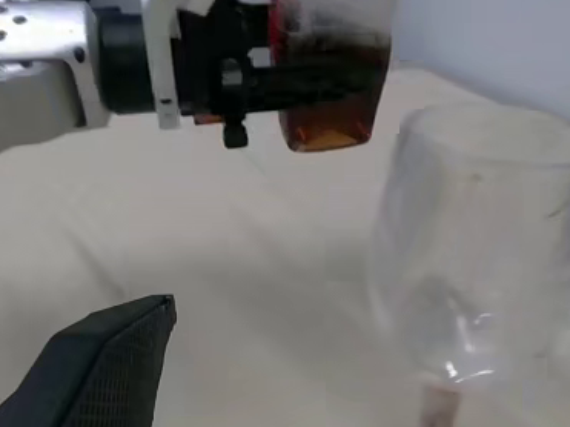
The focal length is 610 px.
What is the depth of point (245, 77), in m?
0.297
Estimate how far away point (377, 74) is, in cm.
31.4
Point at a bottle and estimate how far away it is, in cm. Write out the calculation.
Pixel: (344, 22)
Edge pixels: (271, 13), (392, 23)
Size in the image = sqrt((392 - 271)**2 + (23 - 13)**2) = 121 px
Physical size ~ 5.8 cm
Depth = focal length * physical size / size in the image = 610 * 5.8 / 121 = 29.2 cm
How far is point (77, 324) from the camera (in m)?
0.084
